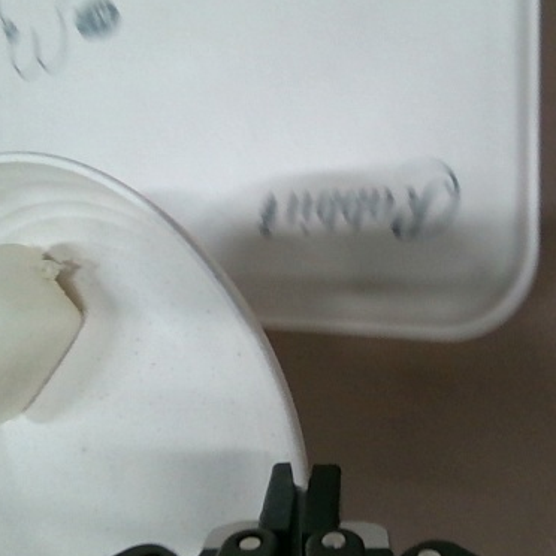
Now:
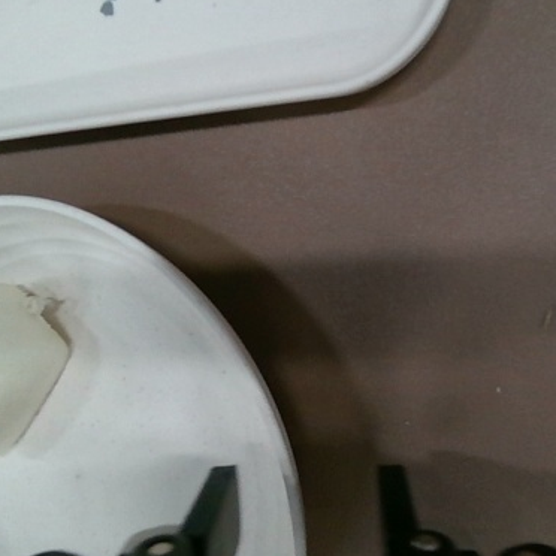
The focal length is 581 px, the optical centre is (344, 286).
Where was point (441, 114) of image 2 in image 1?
[521, 351]
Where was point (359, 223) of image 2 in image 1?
[455, 417]
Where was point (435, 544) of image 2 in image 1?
on the gripper
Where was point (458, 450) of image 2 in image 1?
out of view
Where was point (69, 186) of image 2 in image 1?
hidden
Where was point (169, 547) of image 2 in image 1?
on the gripper
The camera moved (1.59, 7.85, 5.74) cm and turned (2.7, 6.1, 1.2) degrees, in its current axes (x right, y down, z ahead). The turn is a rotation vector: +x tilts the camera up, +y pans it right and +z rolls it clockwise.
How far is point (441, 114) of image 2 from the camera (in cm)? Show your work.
Same point in image 1: (521, 351)
Lens distortion: small
Corrected for the turn = (521, 351) rotated by (-2.7, -6.1, -1.2) degrees = (458, 374)
Disparity in y = 374 - 114 = 260 px
Pixels from centre = 374 - 286 = 88 px
Depth = (focal length × move down - pixels from centre × move ahead) / disparity = (581 × 7.85 - 88 × 5.74) / 260 = (4560.85 - 505.12) / 260 = 4055.73 / 260 = 15.6 cm
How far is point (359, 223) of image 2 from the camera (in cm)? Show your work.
Same point in image 1: (455, 417)
Lens distortion: small
Corrected for the turn = (455, 417) rotated by (-2.7, -6.1, -1.2) degrees = (396, 442)
Disparity in y = 442 - 223 = 219 px
Pixels from centre = 442 - 286 = 156 px
Depth = (focal length × move down - pixels from centre × move ahead) / disparity = (581 × 7.85 - 156 × 5.74) / 219 = (4560.85 - 895.44) / 219 = 3665.41 / 219 = 16.7 cm
